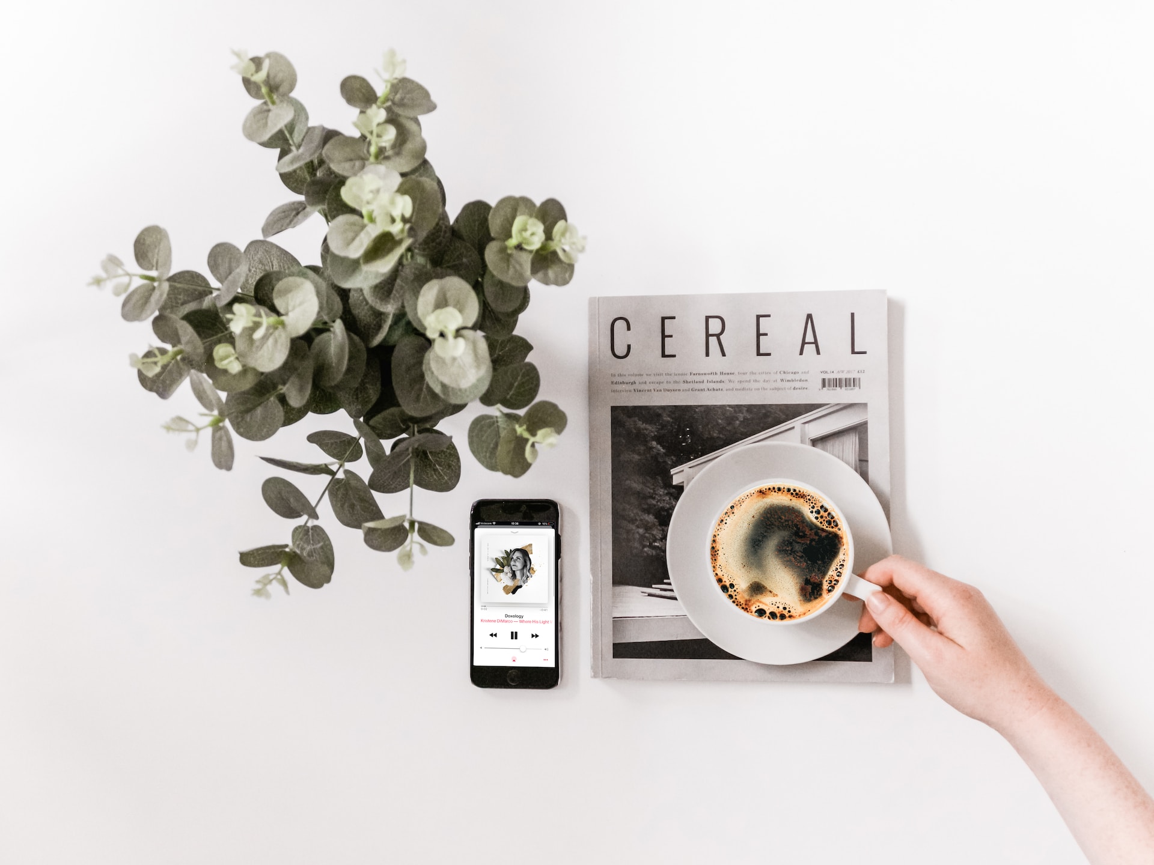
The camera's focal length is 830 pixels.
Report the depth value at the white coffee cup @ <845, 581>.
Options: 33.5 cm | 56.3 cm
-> 56.3 cm
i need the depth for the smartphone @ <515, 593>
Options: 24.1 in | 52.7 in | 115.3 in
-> 24.1 in
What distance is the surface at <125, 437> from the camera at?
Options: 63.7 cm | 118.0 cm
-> 63.7 cm
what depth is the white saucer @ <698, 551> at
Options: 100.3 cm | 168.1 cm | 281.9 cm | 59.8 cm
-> 59.8 cm
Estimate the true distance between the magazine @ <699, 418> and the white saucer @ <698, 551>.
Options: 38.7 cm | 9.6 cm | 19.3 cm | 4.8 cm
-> 9.6 cm
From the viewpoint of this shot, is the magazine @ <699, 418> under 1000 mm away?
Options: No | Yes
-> Yes
